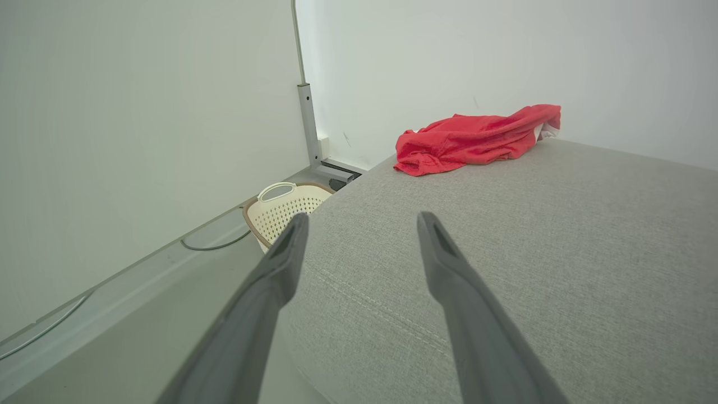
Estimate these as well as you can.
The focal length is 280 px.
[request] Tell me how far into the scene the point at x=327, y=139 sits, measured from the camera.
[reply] Close to 103.9 centimetres.
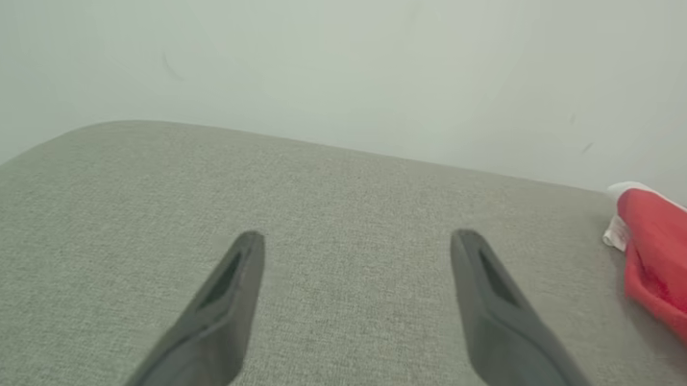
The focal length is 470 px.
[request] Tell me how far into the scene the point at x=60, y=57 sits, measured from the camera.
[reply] Close to 64.0 centimetres.
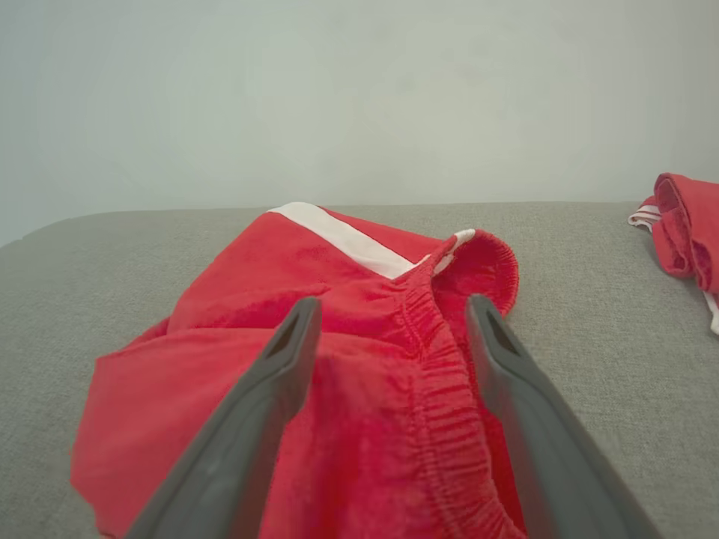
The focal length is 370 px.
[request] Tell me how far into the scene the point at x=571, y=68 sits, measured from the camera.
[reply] Close to 40.5 centimetres.
